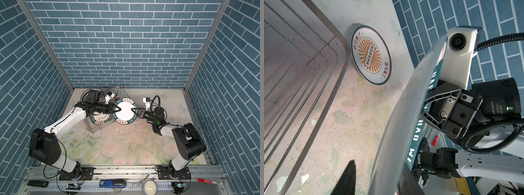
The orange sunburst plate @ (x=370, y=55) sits 35 centimeters from the gripper's fingertips.
